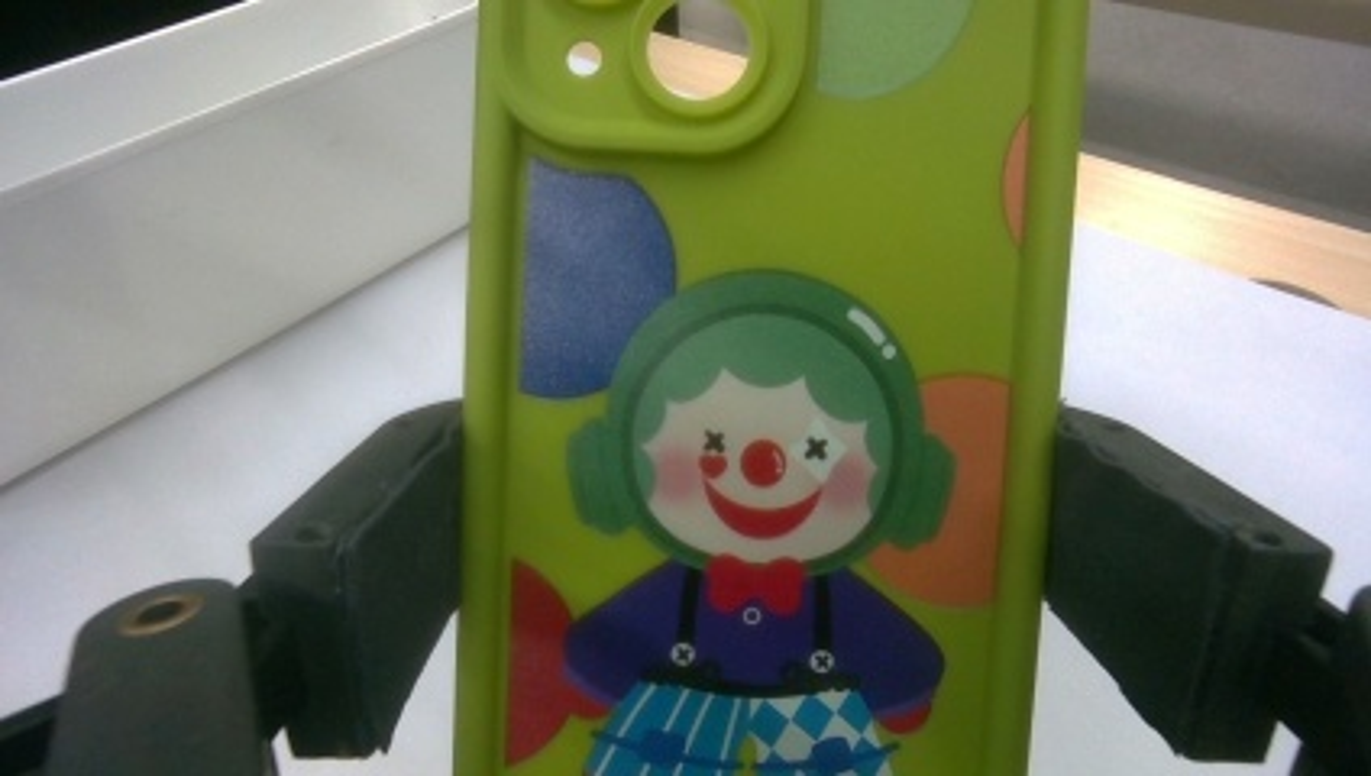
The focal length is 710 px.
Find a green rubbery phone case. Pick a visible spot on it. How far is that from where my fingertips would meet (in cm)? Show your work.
Where the fingertips would meet: pixel (740, 429), depth ≈ 11.2 cm
Green rubbery phone case: pixel (774, 234), depth ≈ 7.9 cm
Ahead = object depth - fingertip depth = 7.9 - 11.2 = -3.3 cm
Right of the fingertips ≈ 0.1 cm
Down from the fingertips ≈ -2.4 cm
Straight-line distance = √(ahead² + right² + down²) = √((-3.3)² + 0.1² + (-2.4)²) = 4.1 cm
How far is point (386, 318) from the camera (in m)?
0.304
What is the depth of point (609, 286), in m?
0.079
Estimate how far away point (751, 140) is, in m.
0.077
